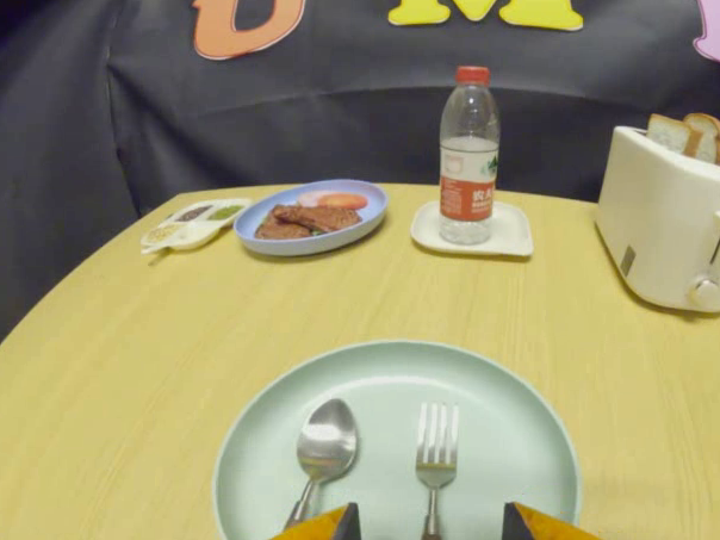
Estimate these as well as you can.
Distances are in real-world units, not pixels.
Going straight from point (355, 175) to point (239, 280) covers 16.6in.
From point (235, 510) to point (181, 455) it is 3.0in.
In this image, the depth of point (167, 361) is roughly 12.5in.
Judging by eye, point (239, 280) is 16.8in from the camera.
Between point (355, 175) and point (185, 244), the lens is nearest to point (185, 244).
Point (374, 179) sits 29.7in from the camera.
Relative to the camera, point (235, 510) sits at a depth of 6.6in.
